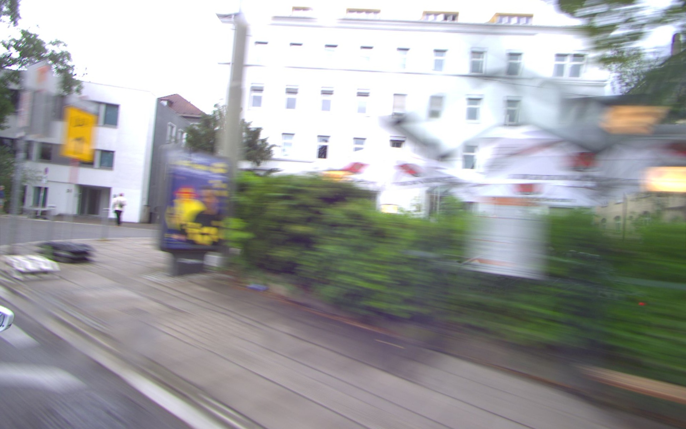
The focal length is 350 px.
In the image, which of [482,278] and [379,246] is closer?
[482,278]

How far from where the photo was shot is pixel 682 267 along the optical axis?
322 centimetres

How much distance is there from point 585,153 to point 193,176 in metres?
5.97

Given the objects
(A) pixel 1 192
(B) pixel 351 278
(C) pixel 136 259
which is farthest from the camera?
(A) pixel 1 192

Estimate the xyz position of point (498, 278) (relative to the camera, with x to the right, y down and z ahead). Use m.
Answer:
(1.83, 0.63, 4.20)

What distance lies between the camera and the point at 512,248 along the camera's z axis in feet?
12.5

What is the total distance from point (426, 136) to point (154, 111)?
30191 millimetres

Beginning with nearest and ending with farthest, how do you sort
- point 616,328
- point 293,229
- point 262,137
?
point 616,328, point 293,229, point 262,137

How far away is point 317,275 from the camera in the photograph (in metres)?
5.29

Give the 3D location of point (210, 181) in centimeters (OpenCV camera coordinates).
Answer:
(-257, -80, 679)

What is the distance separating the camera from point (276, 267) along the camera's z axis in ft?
19.5

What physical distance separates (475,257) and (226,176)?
5.01 metres

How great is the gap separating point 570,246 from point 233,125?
248 inches

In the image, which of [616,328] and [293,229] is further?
[293,229]

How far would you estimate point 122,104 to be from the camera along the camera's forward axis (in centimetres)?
2680

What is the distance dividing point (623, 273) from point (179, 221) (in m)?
6.39

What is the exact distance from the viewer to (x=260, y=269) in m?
6.58

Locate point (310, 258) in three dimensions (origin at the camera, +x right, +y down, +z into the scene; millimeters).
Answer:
(-524, 514, 5439)

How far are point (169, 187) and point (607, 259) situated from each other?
20.7 feet

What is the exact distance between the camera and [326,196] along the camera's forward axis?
5354 millimetres

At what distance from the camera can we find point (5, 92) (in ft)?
70.6

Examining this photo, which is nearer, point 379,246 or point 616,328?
point 616,328

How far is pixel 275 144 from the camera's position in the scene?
30709 mm
